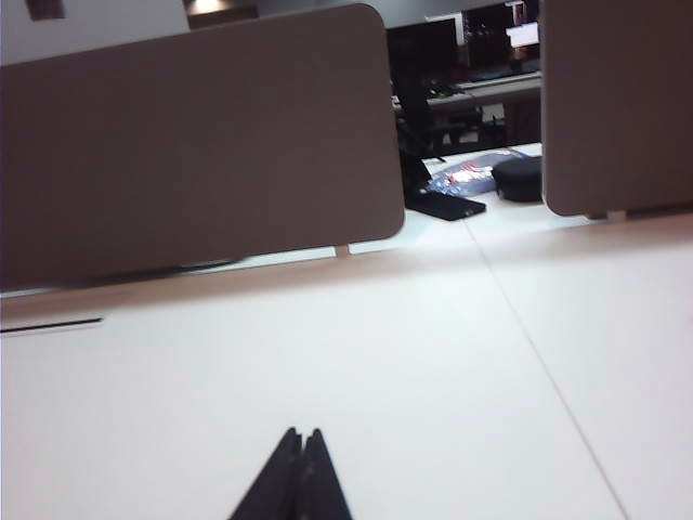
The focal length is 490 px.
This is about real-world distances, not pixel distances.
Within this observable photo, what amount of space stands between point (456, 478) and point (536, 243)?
1.555 ft

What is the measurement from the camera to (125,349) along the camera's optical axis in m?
0.57

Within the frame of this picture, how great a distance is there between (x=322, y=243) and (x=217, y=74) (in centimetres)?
28.1

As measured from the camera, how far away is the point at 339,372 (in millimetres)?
473

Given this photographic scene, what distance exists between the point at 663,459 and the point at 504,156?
942 mm

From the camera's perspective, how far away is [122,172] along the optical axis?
2.381 feet

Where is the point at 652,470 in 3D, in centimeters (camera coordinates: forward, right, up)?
(31.9, 19.4, -13.7)

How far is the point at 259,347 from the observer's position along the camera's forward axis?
0.54 metres

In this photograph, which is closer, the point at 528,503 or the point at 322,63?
the point at 528,503

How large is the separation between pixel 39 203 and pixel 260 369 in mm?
494

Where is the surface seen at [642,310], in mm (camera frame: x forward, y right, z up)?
(507, 297, -53)

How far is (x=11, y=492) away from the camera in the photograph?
37.5 cm

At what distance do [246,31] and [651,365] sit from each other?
599mm

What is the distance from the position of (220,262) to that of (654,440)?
653 mm

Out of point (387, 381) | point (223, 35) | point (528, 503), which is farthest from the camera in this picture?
point (223, 35)

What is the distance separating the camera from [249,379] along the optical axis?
1.577ft

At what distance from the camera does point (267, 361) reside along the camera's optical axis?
0.51 metres

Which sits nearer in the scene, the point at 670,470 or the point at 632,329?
the point at 670,470

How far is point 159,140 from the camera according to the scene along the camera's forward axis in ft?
2.32

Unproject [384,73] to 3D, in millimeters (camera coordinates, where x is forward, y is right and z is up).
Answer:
(668, 44, 251)

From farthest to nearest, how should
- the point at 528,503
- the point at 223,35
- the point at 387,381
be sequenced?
the point at 223,35 > the point at 387,381 > the point at 528,503

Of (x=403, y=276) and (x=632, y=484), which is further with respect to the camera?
(x=403, y=276)

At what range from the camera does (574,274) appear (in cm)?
60.9
